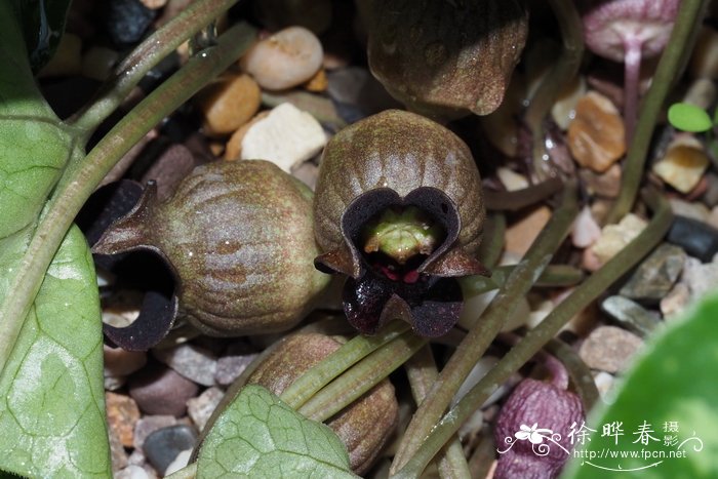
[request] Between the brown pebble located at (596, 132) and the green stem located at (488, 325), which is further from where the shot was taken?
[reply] the brown pebble
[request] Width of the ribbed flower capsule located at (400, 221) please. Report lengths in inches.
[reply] ~0.7 inches
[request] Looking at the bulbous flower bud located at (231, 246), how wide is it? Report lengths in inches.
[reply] ~0.7 inches
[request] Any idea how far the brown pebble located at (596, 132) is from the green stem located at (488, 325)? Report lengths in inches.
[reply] ~1.5 inches
